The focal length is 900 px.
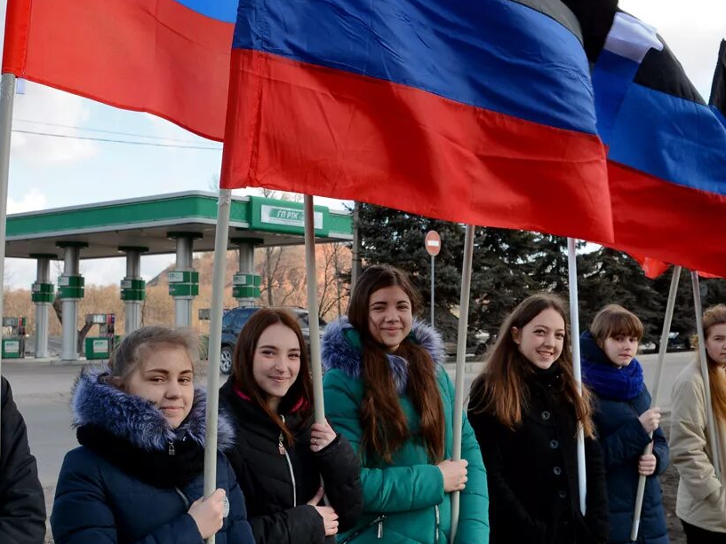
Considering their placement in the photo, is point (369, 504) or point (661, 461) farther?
point (661, 461)

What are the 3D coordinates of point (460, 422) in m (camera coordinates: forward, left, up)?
(3.71, -0.41, -0.62)

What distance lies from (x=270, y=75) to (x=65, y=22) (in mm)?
688

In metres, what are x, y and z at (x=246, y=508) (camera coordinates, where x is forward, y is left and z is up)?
(3.15, 0.39, -0.81)

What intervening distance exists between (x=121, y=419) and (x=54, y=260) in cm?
4392

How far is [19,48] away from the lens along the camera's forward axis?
2843mm

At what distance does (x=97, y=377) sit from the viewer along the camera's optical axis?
2.90 metres

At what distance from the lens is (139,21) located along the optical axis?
3.20m

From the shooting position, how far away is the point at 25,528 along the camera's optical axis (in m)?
2.48

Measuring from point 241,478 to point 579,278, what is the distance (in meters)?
28.2

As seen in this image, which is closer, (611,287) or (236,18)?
(236,18)

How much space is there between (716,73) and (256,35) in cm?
343

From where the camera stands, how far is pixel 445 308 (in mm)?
29349

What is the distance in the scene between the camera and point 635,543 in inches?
191

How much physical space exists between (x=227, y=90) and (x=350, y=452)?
1.42 meters

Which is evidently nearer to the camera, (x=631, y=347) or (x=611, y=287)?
(x=631, y=347)

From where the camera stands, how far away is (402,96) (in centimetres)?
326

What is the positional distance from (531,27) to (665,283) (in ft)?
102

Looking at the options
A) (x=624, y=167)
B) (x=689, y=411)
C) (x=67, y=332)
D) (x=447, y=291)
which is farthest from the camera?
(x=67, y=332)

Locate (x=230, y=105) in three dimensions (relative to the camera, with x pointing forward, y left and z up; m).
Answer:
(2.85, 0.41, 0.53)

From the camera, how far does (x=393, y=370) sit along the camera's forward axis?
3.75 m

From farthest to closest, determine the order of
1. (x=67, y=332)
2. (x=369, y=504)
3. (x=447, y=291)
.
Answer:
(x=67, y=332), (x=447, y=291), (x=369, y=504)

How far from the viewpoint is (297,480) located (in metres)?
3.24
